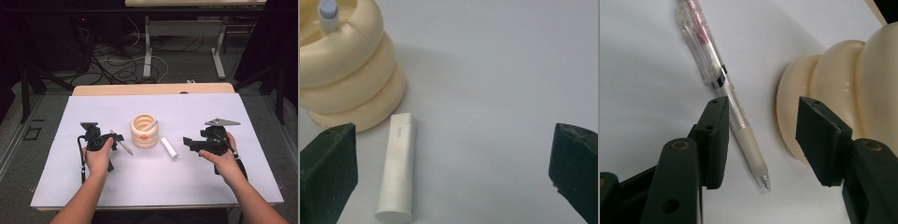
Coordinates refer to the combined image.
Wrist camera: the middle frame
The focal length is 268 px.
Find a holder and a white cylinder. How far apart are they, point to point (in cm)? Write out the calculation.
Holder: pixel (334, 62), depth ~ 18.6 cm
White cylinder: pixel (399, 165), depth ~ 20.0 cm
Difference in the image plane ~ 8.6 cm
Depth difference = 20.0 - 18.6 = 1.4 cm
Straight-line distance = sqrt(difference in the image plane**2 + depth difference**2) = sqrt(8.6**2 + 1.4**2) = 8.7 cm
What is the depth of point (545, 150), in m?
0.20
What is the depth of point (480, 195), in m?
0.20
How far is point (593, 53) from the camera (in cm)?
24.9
